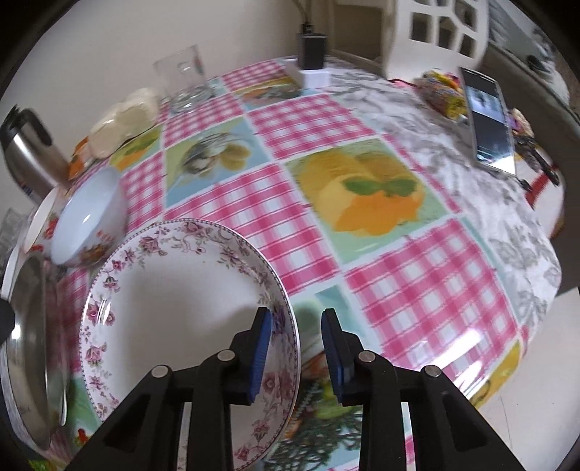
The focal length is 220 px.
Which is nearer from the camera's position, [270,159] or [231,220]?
[231,220]

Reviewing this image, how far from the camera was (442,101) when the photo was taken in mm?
244

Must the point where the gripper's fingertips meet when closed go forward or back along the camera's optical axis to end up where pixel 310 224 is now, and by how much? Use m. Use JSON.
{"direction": "forward", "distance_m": 0.040}

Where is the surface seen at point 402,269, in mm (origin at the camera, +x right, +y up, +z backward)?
(78, -10, -147)

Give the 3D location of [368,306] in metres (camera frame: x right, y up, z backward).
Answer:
(0.049, -0.033, -0.138)

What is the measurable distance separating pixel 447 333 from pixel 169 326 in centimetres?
19.5

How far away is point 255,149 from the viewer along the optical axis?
21.7cm

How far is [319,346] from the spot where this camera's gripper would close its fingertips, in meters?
0.025

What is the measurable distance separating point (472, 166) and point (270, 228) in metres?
0.251

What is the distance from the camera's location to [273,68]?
1.136 feet

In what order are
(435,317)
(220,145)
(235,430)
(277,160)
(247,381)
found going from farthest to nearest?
(220,145) → (277,160) → (435,317) → (235,430) → (247,381)

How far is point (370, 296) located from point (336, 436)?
0.314 ft

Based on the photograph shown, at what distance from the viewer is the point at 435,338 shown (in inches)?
4.78

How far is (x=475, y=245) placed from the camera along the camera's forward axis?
147 mm

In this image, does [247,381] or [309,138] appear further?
[309,138]

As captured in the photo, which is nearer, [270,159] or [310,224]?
[310,224]

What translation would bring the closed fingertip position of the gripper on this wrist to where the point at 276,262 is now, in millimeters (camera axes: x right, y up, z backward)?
(-14, 31, -30)

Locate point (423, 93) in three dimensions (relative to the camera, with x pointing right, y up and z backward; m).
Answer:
(0.240, 0.300, -0.278)

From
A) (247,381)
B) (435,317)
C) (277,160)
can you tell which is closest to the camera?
(247,381)

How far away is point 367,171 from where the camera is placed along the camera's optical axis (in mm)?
190

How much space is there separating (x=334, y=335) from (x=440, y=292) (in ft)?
0.319

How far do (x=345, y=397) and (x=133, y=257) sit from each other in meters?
0.172

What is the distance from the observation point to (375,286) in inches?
5.66

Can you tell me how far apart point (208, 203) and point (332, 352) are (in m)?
0.165

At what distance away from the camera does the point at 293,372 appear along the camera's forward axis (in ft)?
0.314

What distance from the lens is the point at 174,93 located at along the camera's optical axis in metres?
0.275

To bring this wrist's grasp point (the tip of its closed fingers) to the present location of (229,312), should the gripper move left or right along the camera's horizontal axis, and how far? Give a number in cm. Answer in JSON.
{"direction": "left", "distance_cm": 4.2}
